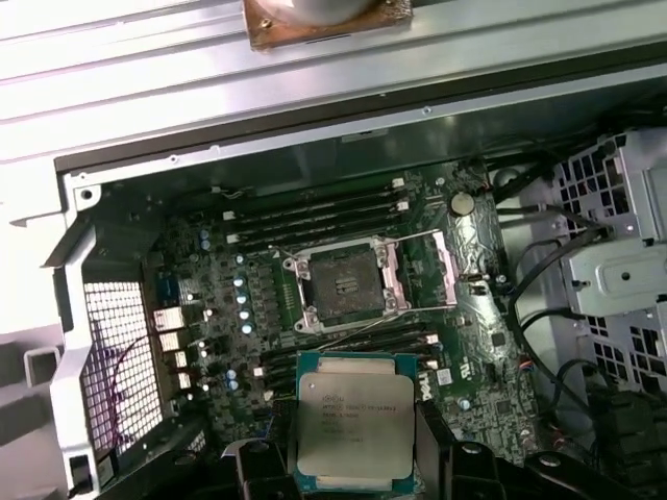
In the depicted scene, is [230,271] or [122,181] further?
[230,271]

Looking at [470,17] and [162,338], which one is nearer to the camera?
[162,338]

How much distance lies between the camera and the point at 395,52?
39.6 centimetres

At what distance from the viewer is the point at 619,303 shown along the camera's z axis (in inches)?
11.02

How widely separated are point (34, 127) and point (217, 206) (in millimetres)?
205

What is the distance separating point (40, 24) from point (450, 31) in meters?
0.402

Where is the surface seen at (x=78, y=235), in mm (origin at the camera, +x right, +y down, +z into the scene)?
(-143, -10, 232)

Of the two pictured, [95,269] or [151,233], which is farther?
[151,233]

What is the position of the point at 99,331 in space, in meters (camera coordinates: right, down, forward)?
(-0.148, 0.050, 0.263)

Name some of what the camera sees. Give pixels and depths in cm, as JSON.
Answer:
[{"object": "strips", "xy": [156, 64], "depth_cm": 39.8}]

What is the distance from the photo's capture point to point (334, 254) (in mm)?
364

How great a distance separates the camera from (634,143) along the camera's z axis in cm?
28.6

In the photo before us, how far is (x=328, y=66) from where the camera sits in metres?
0.396

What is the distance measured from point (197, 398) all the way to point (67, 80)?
329mm

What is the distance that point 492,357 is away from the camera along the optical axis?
360 millimetres

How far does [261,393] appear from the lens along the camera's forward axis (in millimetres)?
359

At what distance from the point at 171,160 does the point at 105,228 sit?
0.068m

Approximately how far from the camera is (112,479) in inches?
8.89
